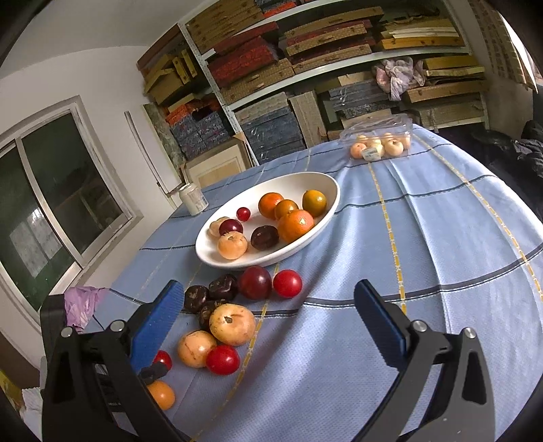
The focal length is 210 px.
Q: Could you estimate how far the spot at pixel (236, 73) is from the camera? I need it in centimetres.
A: It's about 109.7 cm away.
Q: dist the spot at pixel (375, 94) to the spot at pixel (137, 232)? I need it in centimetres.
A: Somewhere around 190.8 cm.
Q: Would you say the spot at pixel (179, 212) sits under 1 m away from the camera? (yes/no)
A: Yes
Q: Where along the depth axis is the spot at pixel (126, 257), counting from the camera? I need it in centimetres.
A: Around 121.4 cm.
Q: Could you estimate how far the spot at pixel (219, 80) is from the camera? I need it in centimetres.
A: Approximately 115.3 cm.
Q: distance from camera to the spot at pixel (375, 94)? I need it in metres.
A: Maybe 1.015 m.
